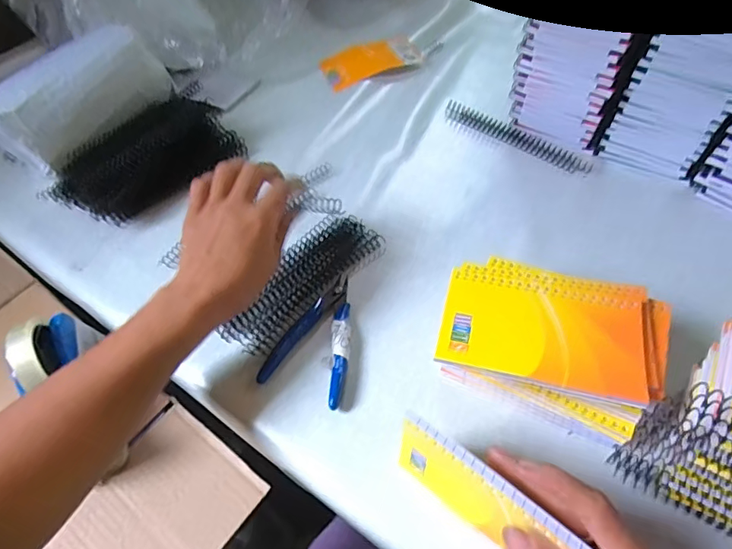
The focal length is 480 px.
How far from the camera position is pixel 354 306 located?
0.43m

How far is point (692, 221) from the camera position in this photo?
0.47 meters

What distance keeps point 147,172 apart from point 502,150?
15.29 inches

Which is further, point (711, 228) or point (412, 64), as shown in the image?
point (412, 64)

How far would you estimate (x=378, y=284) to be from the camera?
44.2 centimetres

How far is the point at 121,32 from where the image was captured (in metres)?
0.54

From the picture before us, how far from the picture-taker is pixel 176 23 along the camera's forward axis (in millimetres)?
622

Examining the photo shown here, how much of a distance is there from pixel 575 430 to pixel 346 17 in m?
0.69

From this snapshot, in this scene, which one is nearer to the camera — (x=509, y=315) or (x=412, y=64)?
(x=509, y=315)

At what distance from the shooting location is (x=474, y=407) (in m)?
0.37

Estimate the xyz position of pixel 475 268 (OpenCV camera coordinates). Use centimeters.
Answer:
(8.3, -0.4, 36.5)

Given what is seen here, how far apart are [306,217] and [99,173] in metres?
0.23

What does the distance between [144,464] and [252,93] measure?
46.2cm

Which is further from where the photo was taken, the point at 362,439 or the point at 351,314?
the point at 351,314

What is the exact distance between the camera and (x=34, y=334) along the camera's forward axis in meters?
0.45

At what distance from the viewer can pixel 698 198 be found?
483 millimetres

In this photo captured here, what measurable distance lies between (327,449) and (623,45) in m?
0.42

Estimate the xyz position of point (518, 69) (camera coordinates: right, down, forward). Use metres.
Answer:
(0.160, -0.215, 0.504)

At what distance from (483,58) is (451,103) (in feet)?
0.40

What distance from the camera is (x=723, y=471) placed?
27.2cm

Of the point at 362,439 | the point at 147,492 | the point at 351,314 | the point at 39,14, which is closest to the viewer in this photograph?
the point at 362,439

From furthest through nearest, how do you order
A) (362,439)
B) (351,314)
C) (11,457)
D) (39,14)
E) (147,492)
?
(39,14), (147,492), (351,314), (362,439), (11,457)

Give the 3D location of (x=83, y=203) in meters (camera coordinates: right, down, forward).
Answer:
(-0.296, -0.074, 0.504)
